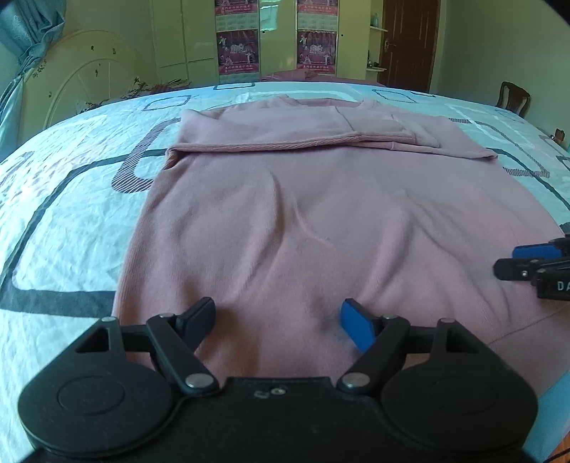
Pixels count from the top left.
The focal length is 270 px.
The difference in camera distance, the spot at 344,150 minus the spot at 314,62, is -184.7 centimeters.
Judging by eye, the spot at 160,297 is 14.9 centimeters from the camera.
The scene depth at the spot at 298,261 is 17.3 centimeters.
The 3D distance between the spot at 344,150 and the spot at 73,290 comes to 30.9 centimeters.
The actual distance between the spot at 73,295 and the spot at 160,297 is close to 7.6 centimeters.
